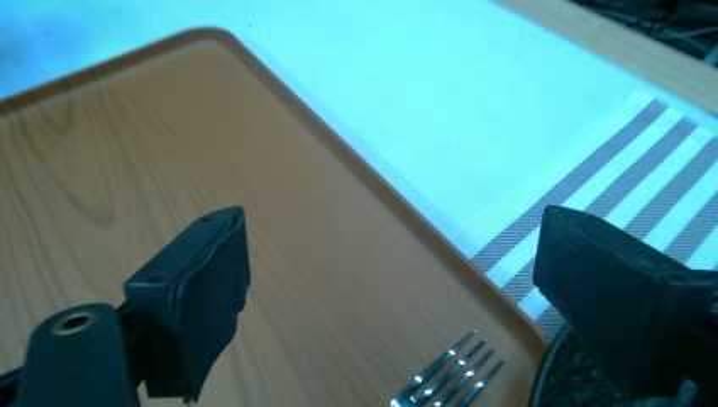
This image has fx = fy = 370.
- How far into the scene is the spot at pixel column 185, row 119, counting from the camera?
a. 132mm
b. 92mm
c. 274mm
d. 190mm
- c
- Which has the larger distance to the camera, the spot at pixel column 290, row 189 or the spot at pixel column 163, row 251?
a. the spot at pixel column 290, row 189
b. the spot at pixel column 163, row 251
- a
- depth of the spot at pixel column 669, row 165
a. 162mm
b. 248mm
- b
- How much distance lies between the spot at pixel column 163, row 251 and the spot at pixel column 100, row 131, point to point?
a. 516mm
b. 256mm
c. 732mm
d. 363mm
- b
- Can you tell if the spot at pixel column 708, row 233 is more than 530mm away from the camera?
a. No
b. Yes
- a
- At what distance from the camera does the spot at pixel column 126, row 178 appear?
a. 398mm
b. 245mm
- b
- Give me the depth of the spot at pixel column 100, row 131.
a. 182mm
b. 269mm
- b
